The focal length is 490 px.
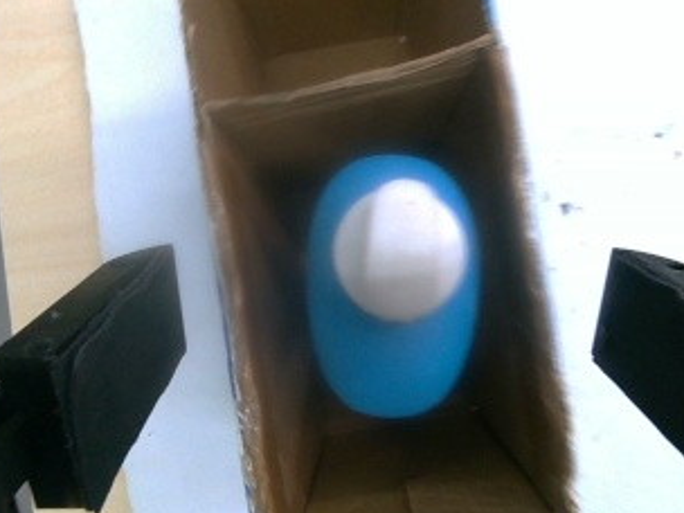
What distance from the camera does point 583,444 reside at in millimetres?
299

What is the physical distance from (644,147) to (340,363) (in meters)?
0.27

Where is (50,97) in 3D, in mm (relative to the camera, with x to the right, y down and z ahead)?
(-213, -116, 354)

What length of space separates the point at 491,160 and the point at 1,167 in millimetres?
357

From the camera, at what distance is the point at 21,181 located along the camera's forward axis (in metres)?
0.35

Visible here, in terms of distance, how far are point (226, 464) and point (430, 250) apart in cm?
25.4

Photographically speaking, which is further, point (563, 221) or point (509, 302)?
point (563, 221)

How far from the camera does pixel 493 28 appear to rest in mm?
152

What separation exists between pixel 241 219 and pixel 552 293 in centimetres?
21.7

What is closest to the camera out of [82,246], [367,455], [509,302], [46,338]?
[46,338]

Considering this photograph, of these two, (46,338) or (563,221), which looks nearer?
(46,338)

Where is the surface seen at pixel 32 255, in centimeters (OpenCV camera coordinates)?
(-22.1, -0.1, 34.6)

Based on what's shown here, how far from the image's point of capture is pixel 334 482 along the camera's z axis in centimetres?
22.0

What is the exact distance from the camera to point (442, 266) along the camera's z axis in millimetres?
119

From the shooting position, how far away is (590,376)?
301 mm

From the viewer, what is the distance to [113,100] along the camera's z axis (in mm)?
339

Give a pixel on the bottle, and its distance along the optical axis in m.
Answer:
(392, 286), 0.120 m

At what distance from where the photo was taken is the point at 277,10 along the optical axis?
0.27 m
